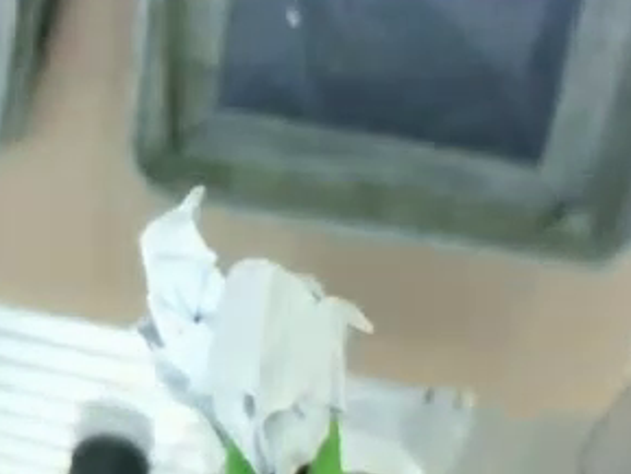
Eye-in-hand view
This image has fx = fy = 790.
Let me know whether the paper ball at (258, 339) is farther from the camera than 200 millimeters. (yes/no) no
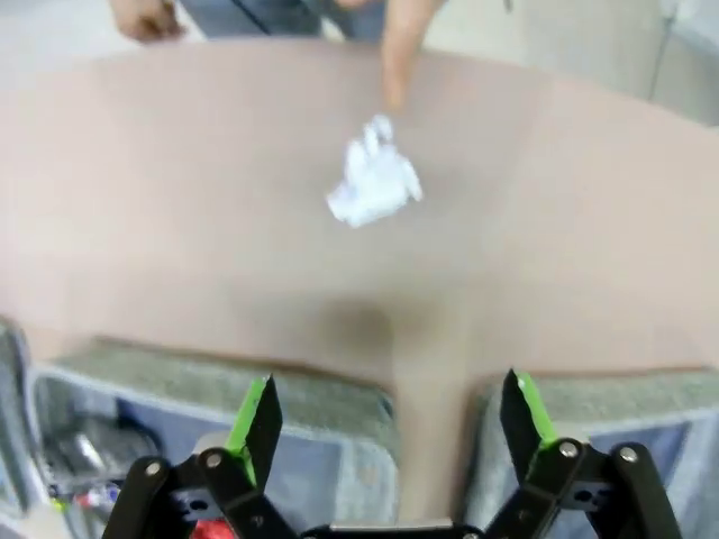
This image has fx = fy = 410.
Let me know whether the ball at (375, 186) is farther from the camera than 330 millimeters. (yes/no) no
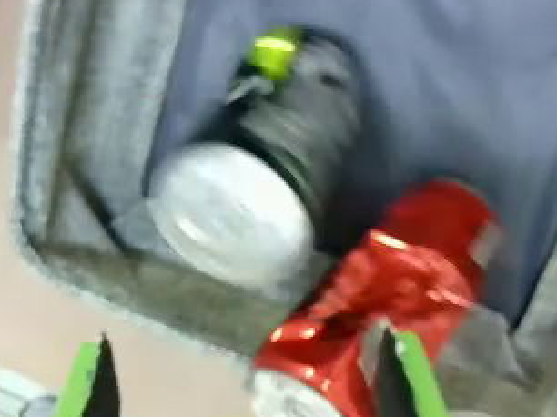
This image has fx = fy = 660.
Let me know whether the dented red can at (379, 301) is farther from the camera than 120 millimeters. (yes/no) yes
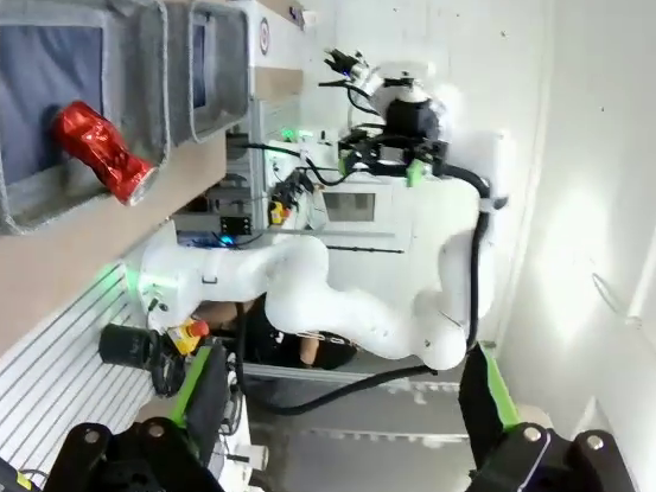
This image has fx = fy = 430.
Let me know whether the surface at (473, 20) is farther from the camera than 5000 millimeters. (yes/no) no
